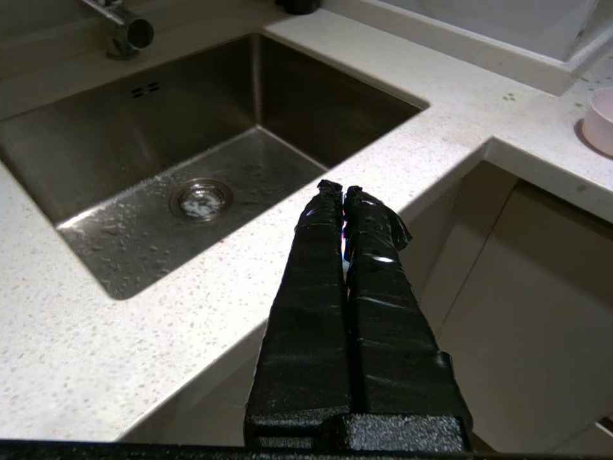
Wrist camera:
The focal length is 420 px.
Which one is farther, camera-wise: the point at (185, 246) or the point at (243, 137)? the point at (243, 137)
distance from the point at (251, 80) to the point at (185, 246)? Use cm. approximately 37.7 cm
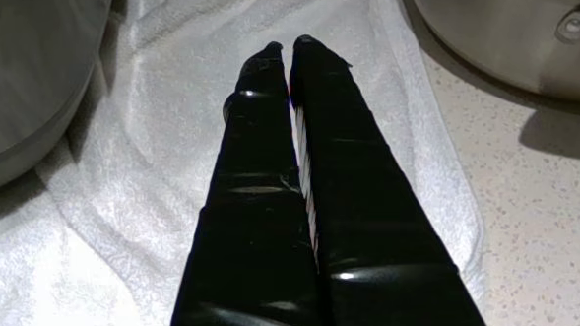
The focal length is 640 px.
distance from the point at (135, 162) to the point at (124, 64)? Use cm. approximately 8.8 cm
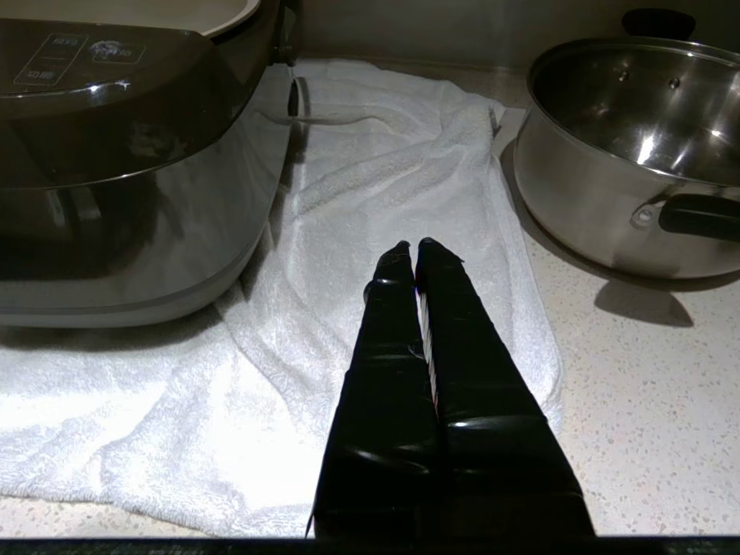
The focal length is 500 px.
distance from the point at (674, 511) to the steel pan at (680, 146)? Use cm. approximately 36.0 cm
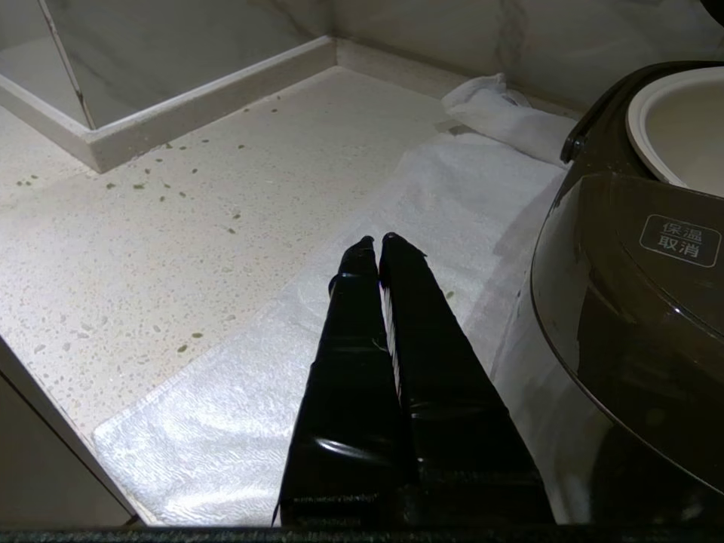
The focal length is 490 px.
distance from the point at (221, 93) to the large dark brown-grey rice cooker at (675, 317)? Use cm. approximately 61.4 cm
